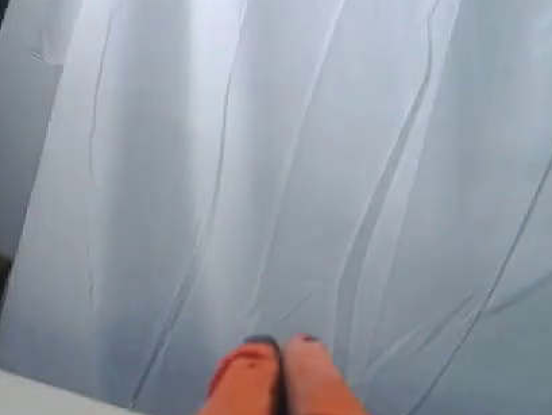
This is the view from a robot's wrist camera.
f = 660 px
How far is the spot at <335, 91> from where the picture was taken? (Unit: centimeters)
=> Approx. 77.7 cm
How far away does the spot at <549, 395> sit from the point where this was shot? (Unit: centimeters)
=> Approx. 81.2 cm
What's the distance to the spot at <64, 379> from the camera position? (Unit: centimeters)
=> Approx. 83.1 cm
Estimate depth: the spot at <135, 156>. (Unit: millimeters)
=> Approx. 801 mm
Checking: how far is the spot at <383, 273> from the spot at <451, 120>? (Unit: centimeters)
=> Approx. 19.9 cm
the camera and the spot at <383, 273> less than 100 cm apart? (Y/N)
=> Y
